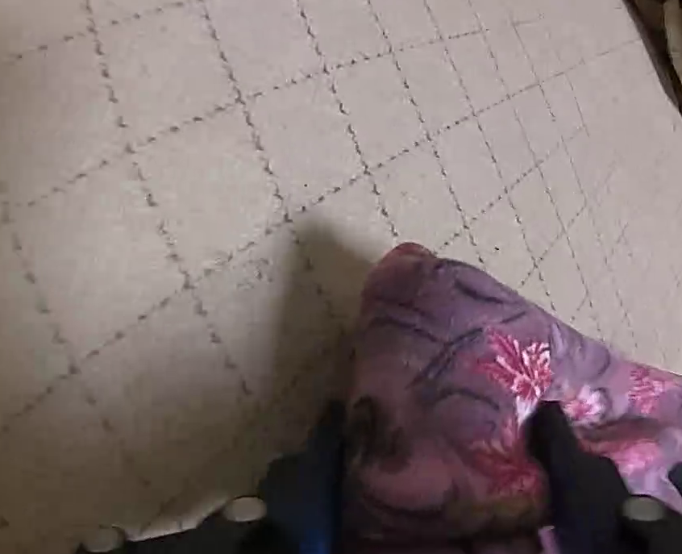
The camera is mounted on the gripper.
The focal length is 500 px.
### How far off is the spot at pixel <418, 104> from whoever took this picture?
16.0 centimeters

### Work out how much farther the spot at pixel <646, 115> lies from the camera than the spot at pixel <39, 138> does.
23.1 centimeters

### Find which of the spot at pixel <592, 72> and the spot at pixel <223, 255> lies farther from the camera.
The spot at pixel <592, 72>

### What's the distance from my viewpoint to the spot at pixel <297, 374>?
11.7 centimeters

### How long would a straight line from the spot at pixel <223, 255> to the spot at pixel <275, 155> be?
3.0 centimeters

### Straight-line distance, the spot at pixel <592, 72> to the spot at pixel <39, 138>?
30.1 centimeters

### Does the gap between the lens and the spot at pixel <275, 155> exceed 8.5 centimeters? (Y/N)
Y

